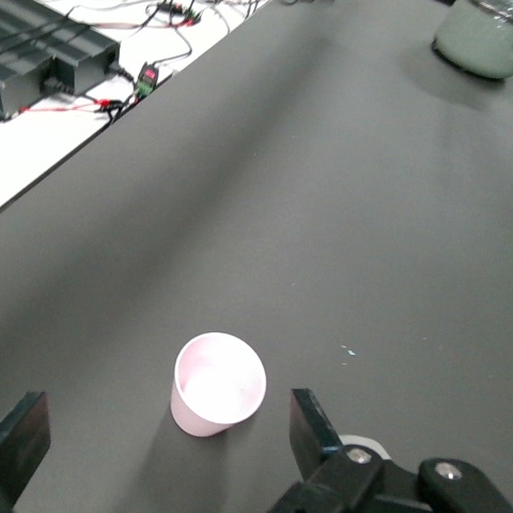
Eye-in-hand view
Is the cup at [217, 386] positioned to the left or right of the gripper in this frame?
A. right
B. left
A
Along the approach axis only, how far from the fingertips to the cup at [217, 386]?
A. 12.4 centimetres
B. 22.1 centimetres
B
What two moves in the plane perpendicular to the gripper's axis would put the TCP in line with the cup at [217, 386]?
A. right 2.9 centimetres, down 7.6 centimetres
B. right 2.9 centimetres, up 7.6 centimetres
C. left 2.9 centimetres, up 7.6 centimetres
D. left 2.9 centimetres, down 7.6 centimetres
A
